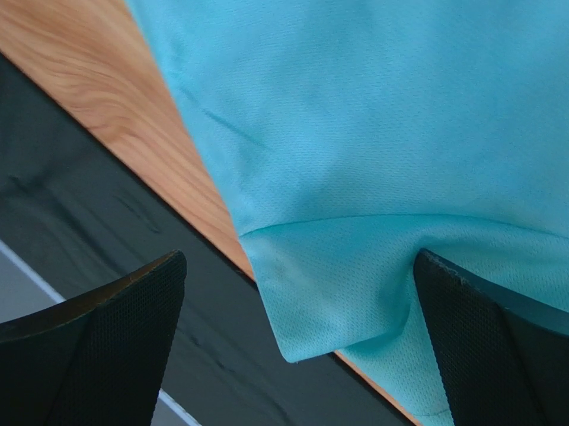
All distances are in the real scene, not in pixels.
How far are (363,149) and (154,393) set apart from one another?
11.1 centimetres

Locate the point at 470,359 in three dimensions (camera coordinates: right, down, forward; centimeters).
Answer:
(5.0, 3.9, 9.9)

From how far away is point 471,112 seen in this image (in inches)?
5.02

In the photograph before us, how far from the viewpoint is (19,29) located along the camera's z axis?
0.199 meters

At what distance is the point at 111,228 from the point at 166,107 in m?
0.083

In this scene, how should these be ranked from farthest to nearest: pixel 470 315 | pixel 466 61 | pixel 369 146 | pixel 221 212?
1. pixel 221 212
2. pixel 369 146
3. pixel 466 61
4. pixel 470 315

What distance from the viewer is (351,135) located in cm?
14.7

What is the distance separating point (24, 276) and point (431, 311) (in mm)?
270

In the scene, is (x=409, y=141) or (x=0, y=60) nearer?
(x=409, y=141)

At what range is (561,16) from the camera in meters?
0.107

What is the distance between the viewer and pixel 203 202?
0.191m

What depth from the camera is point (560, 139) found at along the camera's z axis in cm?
12.0

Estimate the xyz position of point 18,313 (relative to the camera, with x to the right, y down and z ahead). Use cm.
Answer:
(-19.7, 7.5, 29.2)

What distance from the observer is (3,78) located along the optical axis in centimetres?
21.3

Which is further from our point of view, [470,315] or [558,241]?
[558,241]

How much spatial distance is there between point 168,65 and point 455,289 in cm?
14.8

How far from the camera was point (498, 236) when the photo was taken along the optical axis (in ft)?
0.444

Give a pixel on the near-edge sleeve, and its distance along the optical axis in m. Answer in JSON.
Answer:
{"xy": [331, 284], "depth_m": 0.157}
